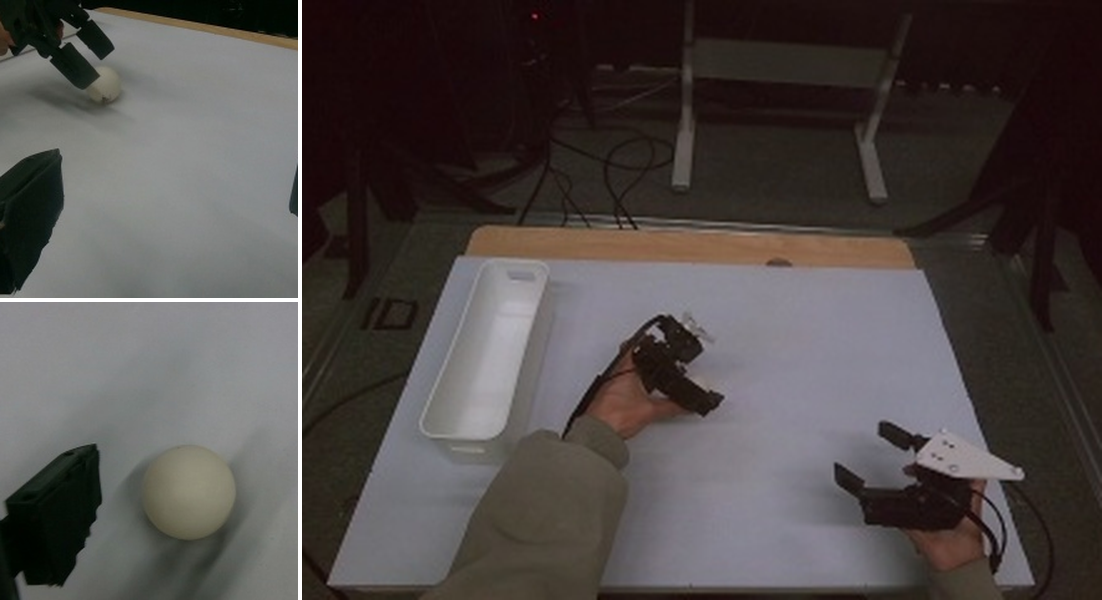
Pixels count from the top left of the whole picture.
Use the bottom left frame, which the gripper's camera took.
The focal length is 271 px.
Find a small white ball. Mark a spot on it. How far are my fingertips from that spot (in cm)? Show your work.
Where the fingertips would meet: at (205, 468), depth: about 11.4 cm
Small white ball: at (189, 491), depth: about 10.0 cm
Ahead = object depth - fingertip depth = 10.0 - 11.4 = -1.4 cm
Right of the fingertips: about -0.7 cm
Down from the fingertips: about 0.7 cm
Distance = sqrt(ahead^2 + right^2 + down^2) = sqrt((-1.4)^2 + (-0.7)^2 + 0.7^2) = 1.7 cm
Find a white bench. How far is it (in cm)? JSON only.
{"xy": [180, 371], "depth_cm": 15.5}
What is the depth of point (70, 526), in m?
0.079
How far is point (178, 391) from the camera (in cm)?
15.1
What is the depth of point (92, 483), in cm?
9.3
